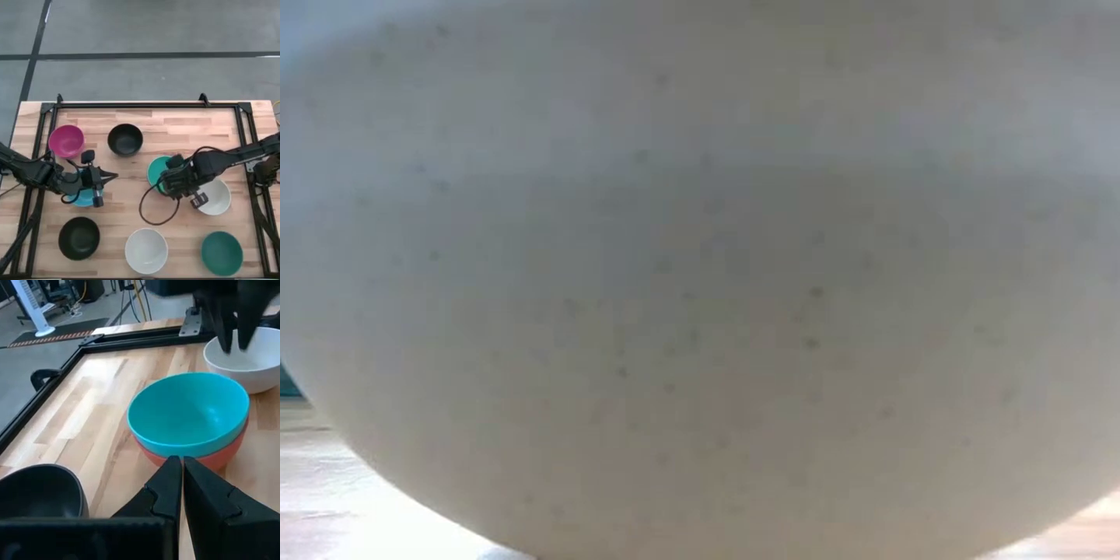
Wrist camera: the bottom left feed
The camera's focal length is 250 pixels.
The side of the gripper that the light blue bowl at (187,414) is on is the right.
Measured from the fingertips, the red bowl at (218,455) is 0.18 m away.
